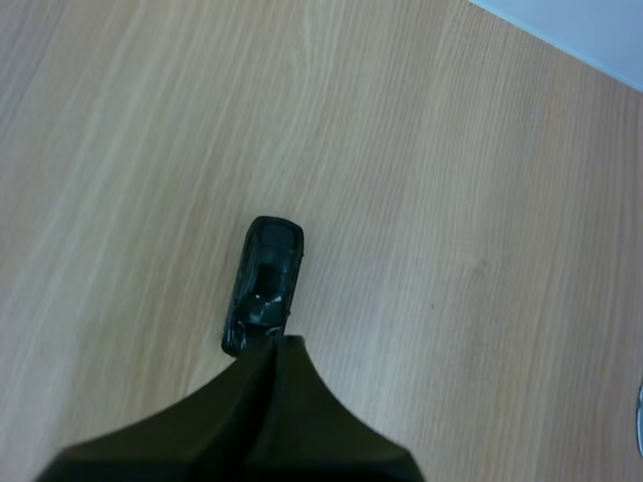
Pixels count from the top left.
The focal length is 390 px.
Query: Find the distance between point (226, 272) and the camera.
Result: 19.1 centimeters
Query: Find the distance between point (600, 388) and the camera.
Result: 25.1 centimeters
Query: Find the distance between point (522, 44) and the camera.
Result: 26.0 centimeters
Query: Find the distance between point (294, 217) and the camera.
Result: 20.3 centimeters
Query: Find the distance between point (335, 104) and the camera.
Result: 21.6 centimeters
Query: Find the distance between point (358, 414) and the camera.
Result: 20.2 centimeters
